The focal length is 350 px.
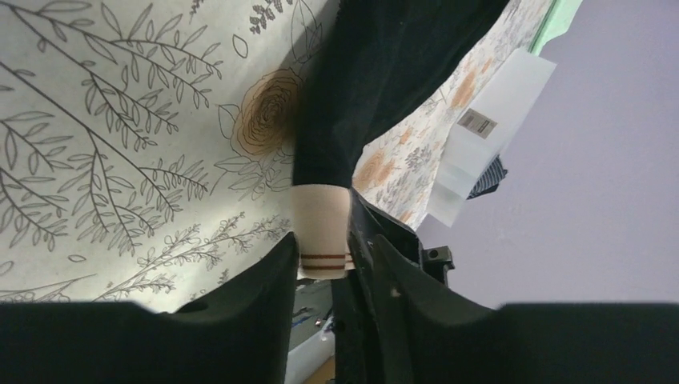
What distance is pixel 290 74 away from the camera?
136 millimetres

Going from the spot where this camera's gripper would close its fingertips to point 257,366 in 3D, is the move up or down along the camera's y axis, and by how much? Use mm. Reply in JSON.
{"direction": "down", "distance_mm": 18}

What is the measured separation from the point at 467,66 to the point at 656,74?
1.915 feet

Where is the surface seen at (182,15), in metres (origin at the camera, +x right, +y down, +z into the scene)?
(-0.042, -0.047, 0.089)

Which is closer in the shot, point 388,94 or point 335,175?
point 335,175

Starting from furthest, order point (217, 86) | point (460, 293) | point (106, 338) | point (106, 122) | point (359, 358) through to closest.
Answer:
point (460, 293), point (359, 358), point (217, 86), point (106, 122), point (106, 338)

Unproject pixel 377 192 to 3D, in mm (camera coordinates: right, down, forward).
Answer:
(35, -3, 334)

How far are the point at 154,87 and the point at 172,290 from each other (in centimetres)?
9.9

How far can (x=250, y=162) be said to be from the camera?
149mm

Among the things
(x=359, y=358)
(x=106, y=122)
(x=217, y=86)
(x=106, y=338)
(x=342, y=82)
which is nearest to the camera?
(x=106, y=338)

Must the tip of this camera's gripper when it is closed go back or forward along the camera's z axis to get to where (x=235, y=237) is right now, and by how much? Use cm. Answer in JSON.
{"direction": "forward", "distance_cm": 2.4}

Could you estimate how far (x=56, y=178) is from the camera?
88 mm

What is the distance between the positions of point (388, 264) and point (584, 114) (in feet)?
2.542

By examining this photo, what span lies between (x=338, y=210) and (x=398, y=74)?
3.56 inches

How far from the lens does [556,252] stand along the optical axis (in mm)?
697

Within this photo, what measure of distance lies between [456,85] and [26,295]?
34.1 cm

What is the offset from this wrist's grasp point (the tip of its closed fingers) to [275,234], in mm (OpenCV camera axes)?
(-37, 5, 59)

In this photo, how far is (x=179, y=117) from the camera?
10.7 centimetres

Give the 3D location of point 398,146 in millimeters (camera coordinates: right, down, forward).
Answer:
(50, -43, 304)

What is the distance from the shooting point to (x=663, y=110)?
64.1 cm

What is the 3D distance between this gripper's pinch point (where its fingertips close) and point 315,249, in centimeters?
1.0

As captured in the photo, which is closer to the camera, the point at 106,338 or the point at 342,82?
the point at 106,338

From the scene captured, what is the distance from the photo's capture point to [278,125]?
0.488ft

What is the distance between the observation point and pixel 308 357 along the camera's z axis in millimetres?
545

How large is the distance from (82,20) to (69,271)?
0.250 ft

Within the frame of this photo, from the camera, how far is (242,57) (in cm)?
11.3

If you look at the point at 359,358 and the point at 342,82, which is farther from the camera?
the point at 359,358
